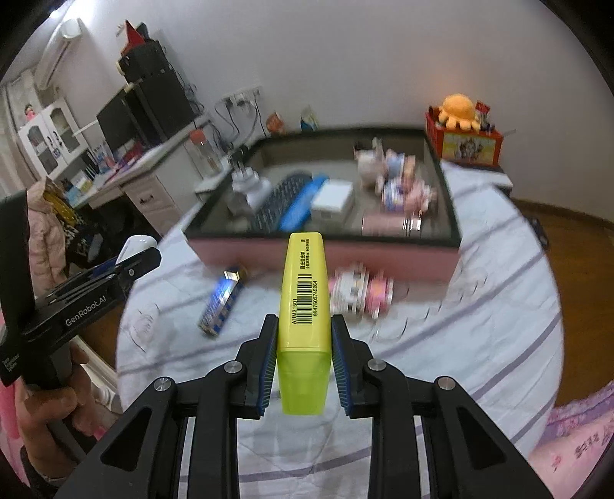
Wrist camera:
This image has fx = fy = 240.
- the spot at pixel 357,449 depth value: 126 mm
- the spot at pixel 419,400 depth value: 61 mm
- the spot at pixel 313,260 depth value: 130 mm
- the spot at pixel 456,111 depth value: 640 mm
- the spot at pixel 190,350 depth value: 211 mm
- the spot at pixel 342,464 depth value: 121 mm
